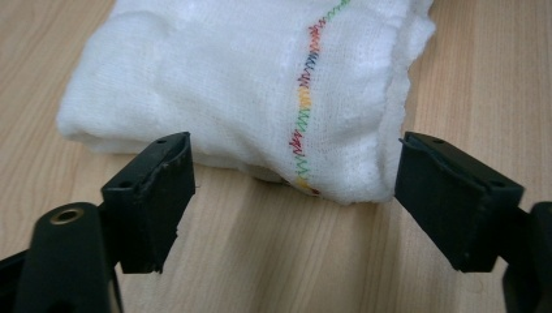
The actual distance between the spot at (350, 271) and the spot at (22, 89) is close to 204 mm.
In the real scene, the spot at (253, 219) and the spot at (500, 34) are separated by 153 mm, point to point.
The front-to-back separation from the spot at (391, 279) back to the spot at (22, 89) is 59 mm.
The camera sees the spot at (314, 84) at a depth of 105 mm.
